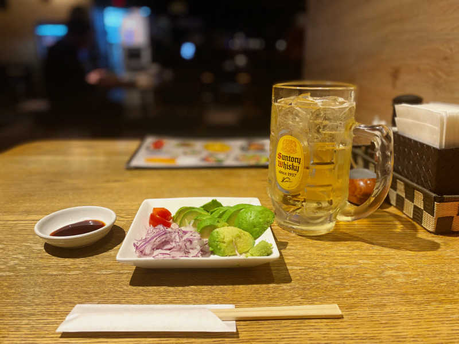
What's the z-distance of the white square plate from the camera? A rough figure will do. Answer: about 38 centimeters
To pick up the glass beer mug, how wide is it across? A rough figure will do. Answer: about 11 centimeters
What's the distance from my viewpoint to the glass beer mug? A rough figure will do. Answer: about 43 centimeters
Depth of the sliced red onion from the viewer? A rough figure will do. Answer: about 40 centimeters
how long is the thing, the small white sauce dish
A rough figure will do. Answer: about 8 centimeters
